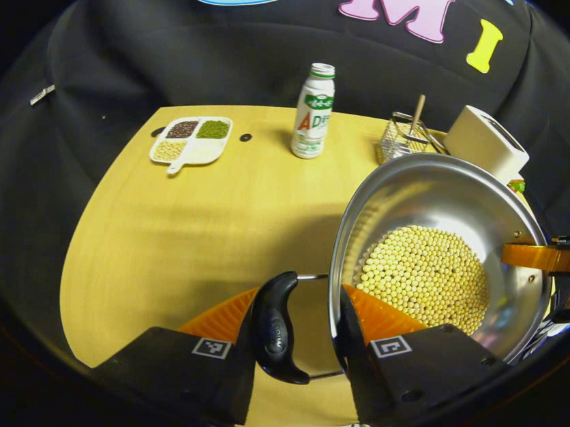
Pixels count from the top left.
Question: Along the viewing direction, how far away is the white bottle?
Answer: Roughly 33.4 cm.

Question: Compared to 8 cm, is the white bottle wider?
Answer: No.

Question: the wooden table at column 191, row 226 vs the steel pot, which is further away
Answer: The wooden table.

